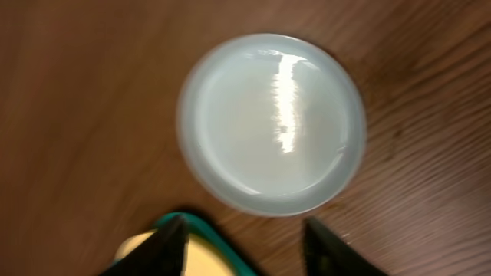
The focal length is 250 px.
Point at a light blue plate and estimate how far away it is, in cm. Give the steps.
Pixel: (270, 122)
Edge pixels: (177, 125), (364, 125)
Size in pixels = 364 - 177 = 187 px
Real size ~ 20.6 cm
Depth = focal length * real size / size in pixels = 250 * 20.6 / 187 = 27.5 cm
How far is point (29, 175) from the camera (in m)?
0.43
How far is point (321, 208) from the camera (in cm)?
27.4
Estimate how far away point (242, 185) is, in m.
0.29
